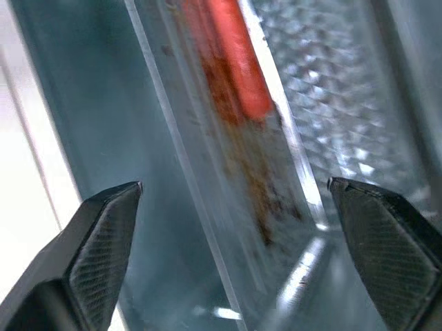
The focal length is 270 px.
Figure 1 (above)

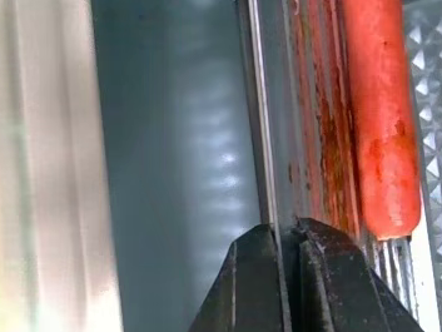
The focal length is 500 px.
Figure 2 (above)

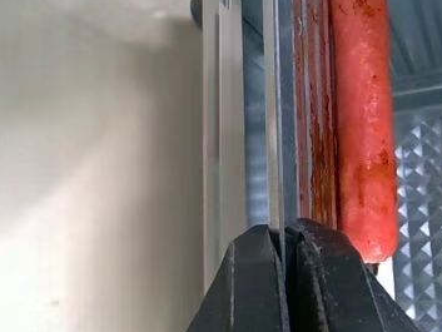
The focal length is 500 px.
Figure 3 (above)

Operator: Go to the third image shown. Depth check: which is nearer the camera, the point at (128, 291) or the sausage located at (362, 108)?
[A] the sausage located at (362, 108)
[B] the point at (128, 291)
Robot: A
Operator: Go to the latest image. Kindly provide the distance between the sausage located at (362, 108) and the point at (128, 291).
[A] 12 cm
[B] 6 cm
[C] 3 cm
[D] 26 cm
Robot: A
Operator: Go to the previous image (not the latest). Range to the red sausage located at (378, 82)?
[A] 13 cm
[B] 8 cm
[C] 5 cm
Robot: A
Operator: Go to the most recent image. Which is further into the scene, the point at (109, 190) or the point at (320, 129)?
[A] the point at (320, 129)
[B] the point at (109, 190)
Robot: B
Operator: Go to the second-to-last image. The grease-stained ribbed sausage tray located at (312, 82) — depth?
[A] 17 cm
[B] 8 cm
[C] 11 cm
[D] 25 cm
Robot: C
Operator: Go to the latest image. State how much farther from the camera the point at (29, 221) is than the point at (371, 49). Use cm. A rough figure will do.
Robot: 2 cm
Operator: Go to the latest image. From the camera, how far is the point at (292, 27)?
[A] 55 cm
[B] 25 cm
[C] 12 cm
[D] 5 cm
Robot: C
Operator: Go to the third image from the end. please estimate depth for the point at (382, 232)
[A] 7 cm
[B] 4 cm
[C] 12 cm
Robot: A
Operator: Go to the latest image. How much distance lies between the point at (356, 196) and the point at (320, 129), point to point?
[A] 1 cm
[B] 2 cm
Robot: B
